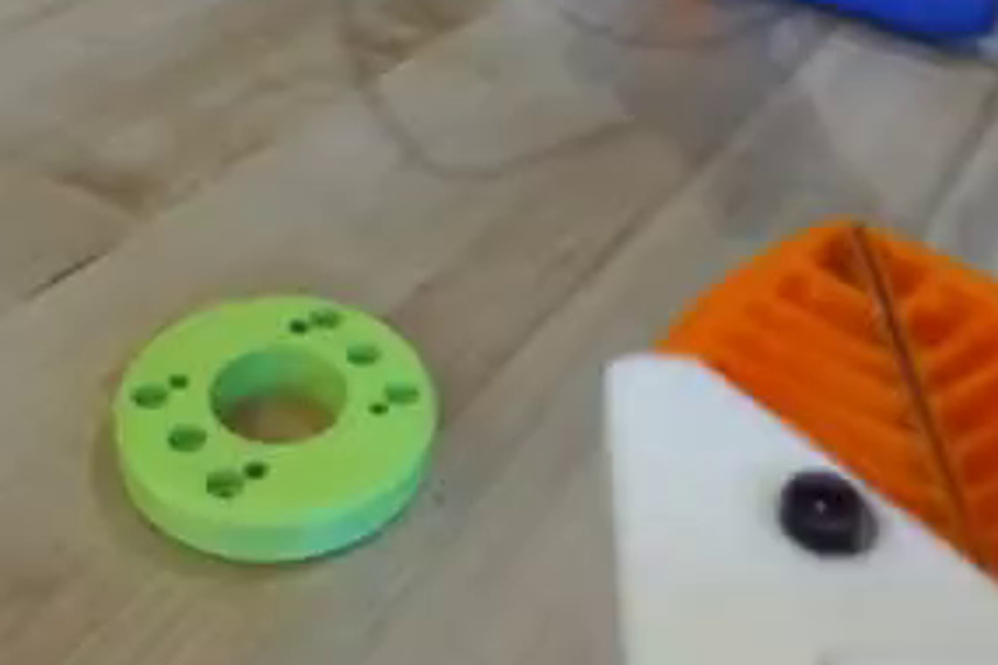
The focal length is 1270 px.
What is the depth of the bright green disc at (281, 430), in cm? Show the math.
Physical size ≈ 8.4 cm
Edges: (117, 430), (432, 430)
Apparent size = 432 - 117 = 315 px
Depth = focal length × physical size / apparent size = 1270 × 8.4 / 315 = 33.9 cm
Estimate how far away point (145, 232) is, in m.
0.437
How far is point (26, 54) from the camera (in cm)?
51.6
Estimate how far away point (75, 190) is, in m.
0.449
